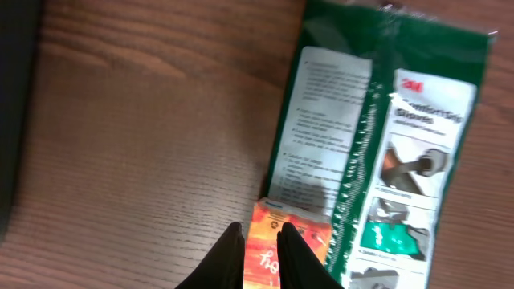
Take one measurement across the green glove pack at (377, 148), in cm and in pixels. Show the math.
Actual size: about 13.8 cm
Edges: (280, 122), (455, 169)
Apparent size = sqrt((455 - 280)^2 + (169 - 122)^2) = 181 px
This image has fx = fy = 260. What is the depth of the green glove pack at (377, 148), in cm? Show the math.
Distance from the camera = focal length * actual size / apparent size = 260 * 13.8 / 181 = 19.8 cm
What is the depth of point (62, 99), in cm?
20.3
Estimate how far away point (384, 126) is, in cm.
18.6
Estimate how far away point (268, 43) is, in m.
0.199
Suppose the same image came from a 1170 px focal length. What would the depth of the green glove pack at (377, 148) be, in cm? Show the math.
Distance from the camera = focal length * actual size / apparent size = 1170 * 13.8 / 181 = 89.2 cm
